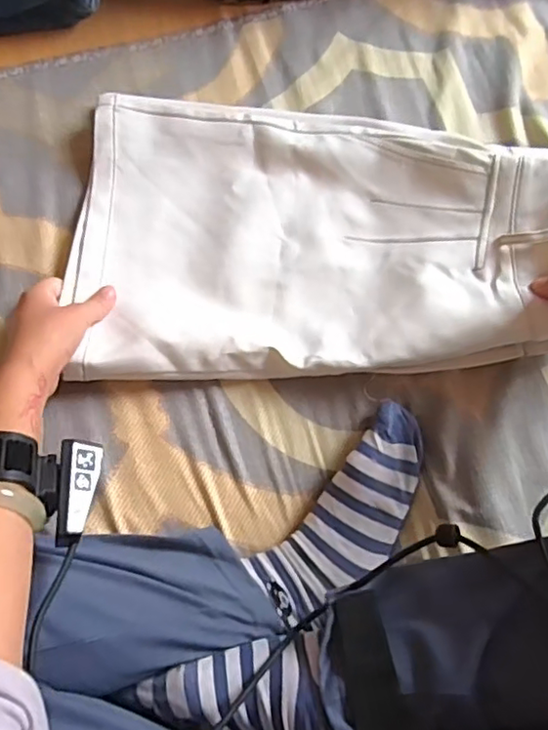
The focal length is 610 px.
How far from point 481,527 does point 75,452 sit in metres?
0.335

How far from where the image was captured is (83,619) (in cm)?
43.8

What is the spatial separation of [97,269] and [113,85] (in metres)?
0.233

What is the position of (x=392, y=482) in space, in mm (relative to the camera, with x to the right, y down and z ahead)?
(102, 101, 530)

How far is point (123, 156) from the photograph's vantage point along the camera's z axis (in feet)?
1.960

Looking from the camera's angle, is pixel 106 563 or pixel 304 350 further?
pixel 304 350

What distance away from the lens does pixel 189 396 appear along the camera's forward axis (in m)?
0.548

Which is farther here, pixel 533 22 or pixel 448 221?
pixel 533 22

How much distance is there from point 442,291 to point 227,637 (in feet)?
1.095

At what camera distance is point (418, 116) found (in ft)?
2.049

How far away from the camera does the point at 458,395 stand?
1.797 feet

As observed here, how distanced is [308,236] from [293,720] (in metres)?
0.399

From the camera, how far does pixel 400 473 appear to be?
533 mm

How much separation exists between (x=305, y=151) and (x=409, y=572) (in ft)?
1.299

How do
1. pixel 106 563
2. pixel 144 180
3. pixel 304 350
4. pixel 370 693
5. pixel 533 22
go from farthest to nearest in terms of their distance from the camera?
pixel 533 22
pixel 144 180
pixel 304 350
pixel 106 563
pixel 370 693

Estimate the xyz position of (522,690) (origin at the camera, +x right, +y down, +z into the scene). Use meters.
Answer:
(0.158, 0.206, 0.394)

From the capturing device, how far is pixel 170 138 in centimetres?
60.0

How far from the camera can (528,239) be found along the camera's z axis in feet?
1.735

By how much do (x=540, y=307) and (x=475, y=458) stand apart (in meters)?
0.142

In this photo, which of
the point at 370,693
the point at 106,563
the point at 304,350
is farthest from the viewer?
the point at 304,350

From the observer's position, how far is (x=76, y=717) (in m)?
0.410

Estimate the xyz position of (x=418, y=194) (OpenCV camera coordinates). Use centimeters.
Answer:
(14.0, -16.5, 57.9)

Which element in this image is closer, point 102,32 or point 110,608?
point 110,608
